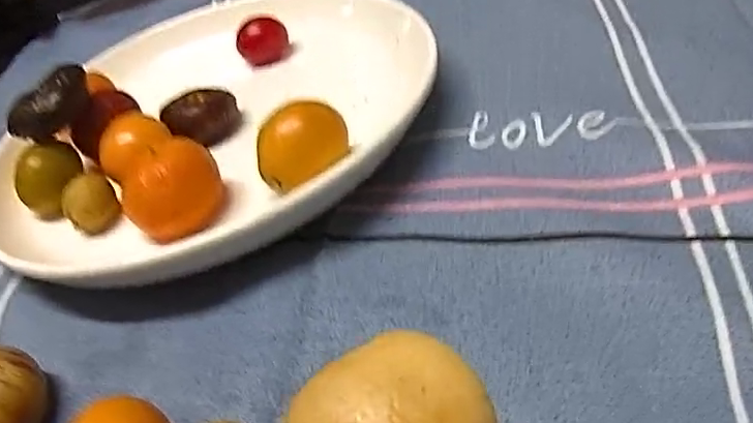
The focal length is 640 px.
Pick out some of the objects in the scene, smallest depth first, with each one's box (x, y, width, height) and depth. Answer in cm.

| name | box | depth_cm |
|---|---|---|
| dark purple fruit | [7, 64, 82, 77] | 27.1 |
| orange tangerine | [96, 111, 75, 73] | 27.3 |
| small red tomato | [70, 89, 70, 73] | 29.8 |
| dark purple fruit | [159, 88, 82, 59] | 30.1 |
| small red tomato | [236, 17, 54, 50] | 35.3 |

